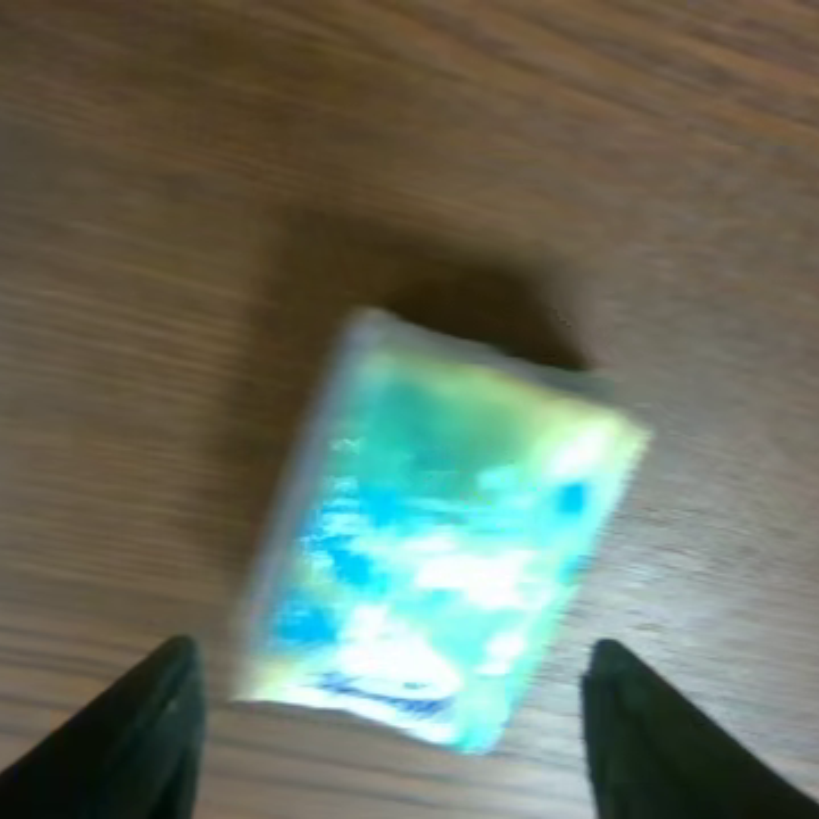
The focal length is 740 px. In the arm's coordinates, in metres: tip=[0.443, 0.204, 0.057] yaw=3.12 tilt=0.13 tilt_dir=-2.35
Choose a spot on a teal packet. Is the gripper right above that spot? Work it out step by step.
Teal packet: at (469, 453)
Going straight down, the gripper lands at: (375, 569)
Gap right in the picture ≈ 0.015 m
Gap up in the picture ≈ 0.019 m
Picture right, in the arm's axes = (cos(yaw), sin(yaw)) = (cos(3.12), sin(3.12)) = (-1.000, 0.022)
Picture up, in the arm's axes = (-sin(yaw), cos(yaw)) = (-0.022, -1.000)
Move = gap right × picture right + gap up × picture up = 0.015 × (-1.000, 0.022) + 0.019 × (-0.022, -1.000) = (-0.015, -0.019) m
Goal = tip + move = (0.443, 0.204) + (-0.015, -0.019) = (0.428, 0.185) m
Distance to move = √((-0.015)² + (-0.019)²) = 0.024 m
Lined up (within 0.02 m)? 0.024 ≥ 0.02, so no
